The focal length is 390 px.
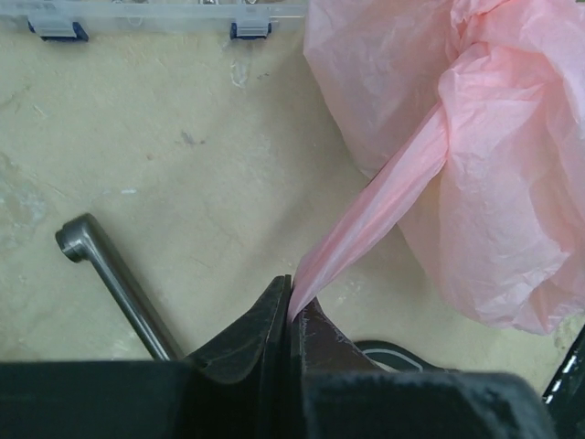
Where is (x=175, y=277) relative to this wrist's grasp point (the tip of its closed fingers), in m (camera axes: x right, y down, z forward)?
(-0.080, 0.015, 0.127)

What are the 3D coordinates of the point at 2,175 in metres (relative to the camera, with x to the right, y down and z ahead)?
(-0.183, -0.028, 0.255)

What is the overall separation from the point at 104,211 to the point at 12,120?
7.9 cm

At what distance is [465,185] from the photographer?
0.138 m

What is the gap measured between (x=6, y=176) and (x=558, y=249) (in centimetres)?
30.8

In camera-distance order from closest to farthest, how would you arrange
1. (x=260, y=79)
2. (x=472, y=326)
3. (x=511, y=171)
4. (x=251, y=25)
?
(x=511, y=171) < (x=251, y=25) < (x=260, y=79) < (x=472, y=326)

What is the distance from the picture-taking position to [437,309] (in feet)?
1.027

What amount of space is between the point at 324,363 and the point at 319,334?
17 millimetres

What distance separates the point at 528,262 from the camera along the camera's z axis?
15.3 cm

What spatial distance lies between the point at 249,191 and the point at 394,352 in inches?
6.47

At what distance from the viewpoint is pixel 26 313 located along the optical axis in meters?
0.257

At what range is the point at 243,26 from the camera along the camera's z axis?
0.258 m

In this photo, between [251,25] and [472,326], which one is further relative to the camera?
[472,326]

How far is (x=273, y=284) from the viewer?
0.132 meters

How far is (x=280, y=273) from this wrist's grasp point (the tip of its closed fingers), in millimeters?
141

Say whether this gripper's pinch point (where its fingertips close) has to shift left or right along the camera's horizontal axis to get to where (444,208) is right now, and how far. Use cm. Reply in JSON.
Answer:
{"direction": "right", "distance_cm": 5.9}

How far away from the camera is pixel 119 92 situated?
269 mm

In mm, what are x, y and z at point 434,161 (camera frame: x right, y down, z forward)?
(47, -19, 127)

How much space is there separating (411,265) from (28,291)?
0.882 feet

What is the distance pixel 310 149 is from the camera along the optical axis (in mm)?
294

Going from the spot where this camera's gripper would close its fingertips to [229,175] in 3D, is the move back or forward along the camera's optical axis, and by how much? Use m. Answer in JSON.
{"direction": "forward", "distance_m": 0.134}

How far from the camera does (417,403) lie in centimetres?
3.1

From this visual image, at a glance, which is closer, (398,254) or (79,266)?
(79,266)

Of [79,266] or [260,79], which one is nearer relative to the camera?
[79,266]

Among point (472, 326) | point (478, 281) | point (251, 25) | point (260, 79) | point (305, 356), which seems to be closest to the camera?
point (305, 356)

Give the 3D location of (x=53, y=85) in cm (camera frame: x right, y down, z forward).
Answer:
(-15.5, -8.7, 26.1)

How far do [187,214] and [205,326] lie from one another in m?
0.079
